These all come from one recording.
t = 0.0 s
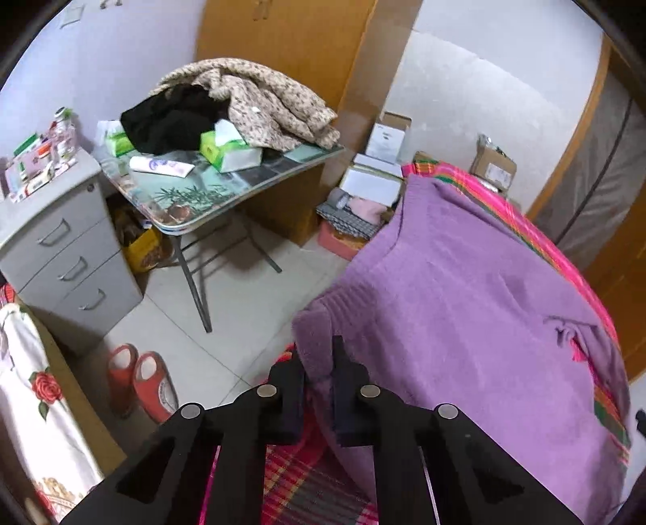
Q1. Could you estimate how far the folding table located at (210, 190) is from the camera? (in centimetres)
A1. 40 centimeters

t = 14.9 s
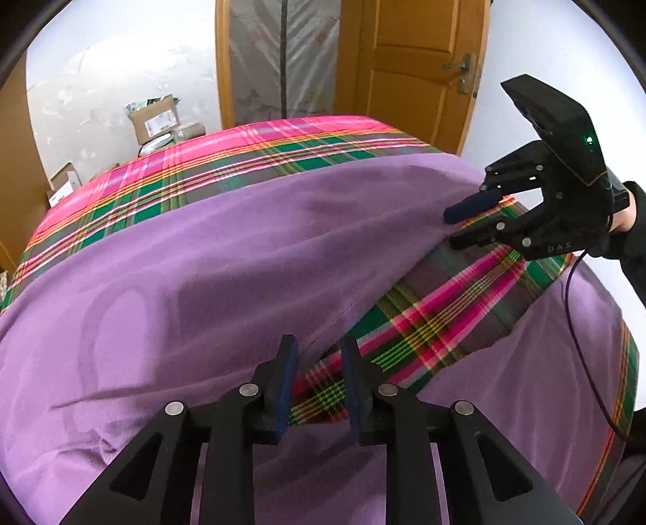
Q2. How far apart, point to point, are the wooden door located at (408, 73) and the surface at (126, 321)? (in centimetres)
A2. 132 centimeters

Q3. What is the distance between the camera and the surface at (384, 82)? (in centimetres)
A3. 98 centimeters

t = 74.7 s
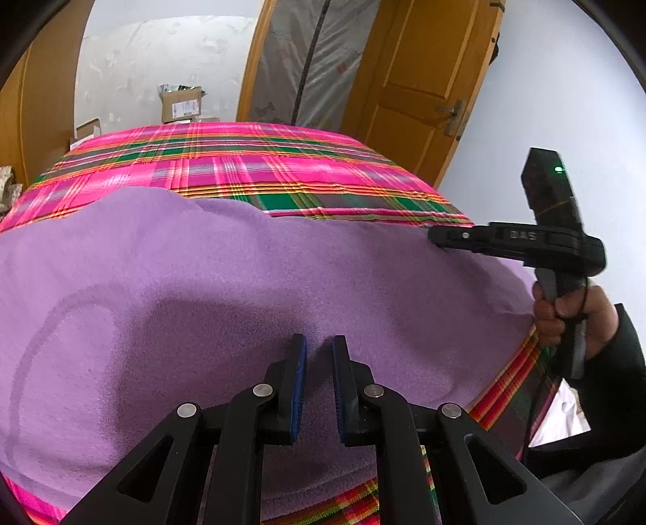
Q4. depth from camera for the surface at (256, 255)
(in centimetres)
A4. 16 centimeters

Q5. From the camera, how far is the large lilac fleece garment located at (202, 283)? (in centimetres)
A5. 13 centimeters

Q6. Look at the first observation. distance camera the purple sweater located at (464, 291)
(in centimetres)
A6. 17 centimeters

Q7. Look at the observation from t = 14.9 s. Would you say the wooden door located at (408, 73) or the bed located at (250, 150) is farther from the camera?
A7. the wooden door

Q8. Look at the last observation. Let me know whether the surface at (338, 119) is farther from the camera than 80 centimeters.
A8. yes

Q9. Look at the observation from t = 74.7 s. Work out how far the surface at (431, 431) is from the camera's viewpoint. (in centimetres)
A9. 6 centimeters

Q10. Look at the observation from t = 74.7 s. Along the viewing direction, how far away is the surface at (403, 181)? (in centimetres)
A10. 43 centimeters

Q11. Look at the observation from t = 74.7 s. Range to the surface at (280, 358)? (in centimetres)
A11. 12 centimeters

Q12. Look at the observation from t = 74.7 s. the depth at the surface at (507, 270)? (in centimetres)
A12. 26 centimeters

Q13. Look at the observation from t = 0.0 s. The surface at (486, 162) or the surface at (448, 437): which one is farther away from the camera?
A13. the surface at (486, 162)

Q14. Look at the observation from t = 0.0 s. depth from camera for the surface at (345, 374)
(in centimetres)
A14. 8 centimeters

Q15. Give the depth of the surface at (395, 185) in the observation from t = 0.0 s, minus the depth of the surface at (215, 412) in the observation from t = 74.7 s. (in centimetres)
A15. 99 centimeters

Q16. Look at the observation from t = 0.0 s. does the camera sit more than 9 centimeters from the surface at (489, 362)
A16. yes

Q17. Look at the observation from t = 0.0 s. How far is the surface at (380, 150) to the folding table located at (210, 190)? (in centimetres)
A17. 96 centimeters

